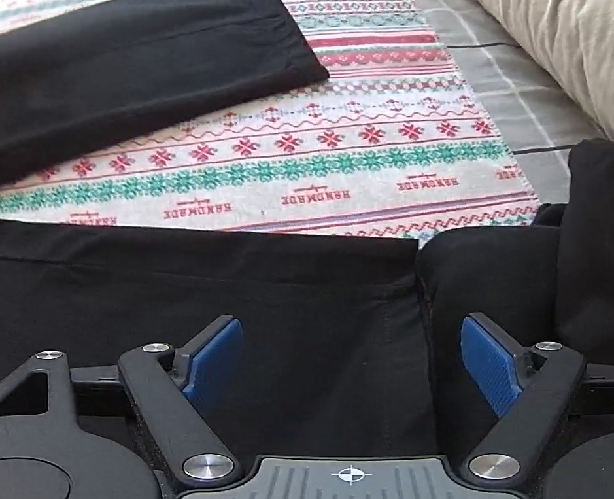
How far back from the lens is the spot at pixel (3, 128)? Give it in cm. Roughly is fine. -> Roughly 32 cm from the viewpoint.
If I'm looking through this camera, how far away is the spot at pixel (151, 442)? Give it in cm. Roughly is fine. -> 7 cm from the camera.
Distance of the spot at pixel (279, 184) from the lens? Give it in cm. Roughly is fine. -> Somewhere near 29 cm.
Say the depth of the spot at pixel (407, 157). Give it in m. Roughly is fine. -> It's roughly 0.31 m from the lens.
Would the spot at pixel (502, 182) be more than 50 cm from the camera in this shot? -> no
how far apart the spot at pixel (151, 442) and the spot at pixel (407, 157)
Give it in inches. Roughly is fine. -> Somewhere around 11 in.
